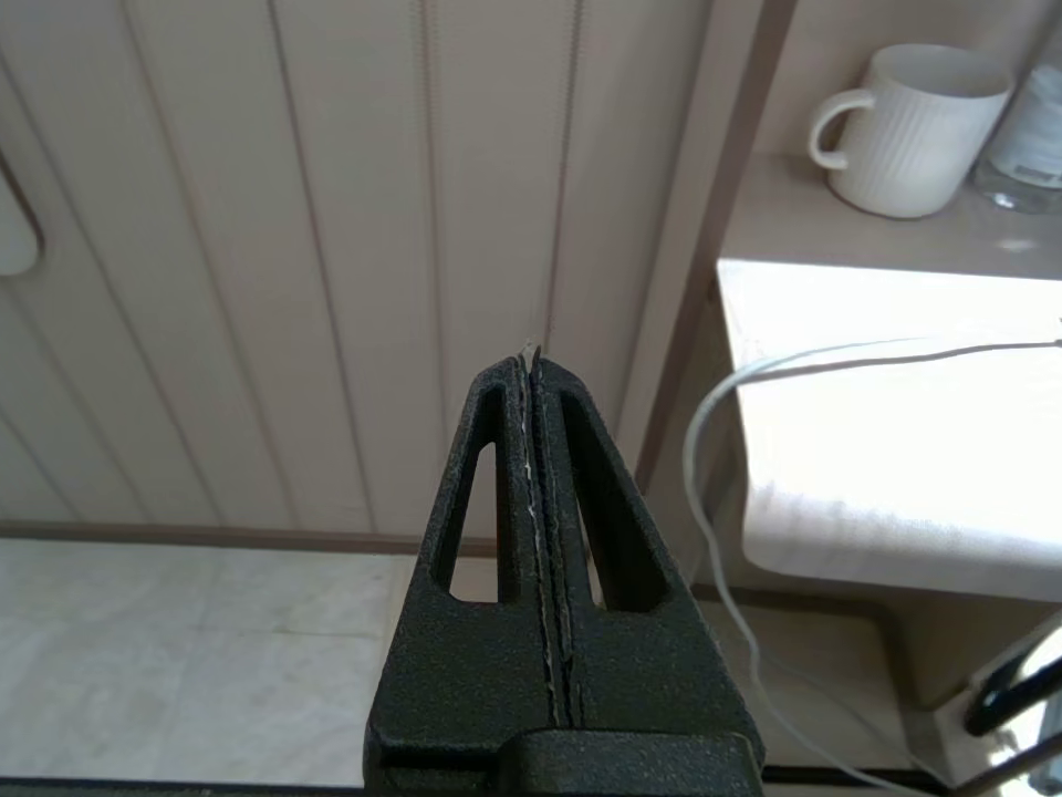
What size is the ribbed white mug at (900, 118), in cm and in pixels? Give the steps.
Real size ≈ 10.2 cm
Edge pixels: (851, 89), (973, 161)
Apparent size = sqrt((973 - 851)^2 + (161 - 89)^2) = 142 px
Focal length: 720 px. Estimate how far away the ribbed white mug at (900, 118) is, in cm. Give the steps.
Distance from the camera = focal length * real size / apparent size = 720 * 10.2 / 142 = 51.7 cm
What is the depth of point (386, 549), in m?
1.171
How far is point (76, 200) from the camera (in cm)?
72.5
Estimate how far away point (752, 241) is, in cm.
52.9
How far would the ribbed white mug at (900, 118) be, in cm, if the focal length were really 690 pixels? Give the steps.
Distance from the camera = focal length * real size / apparent size = 690 * 10.2 / 142 = 49.6 cm
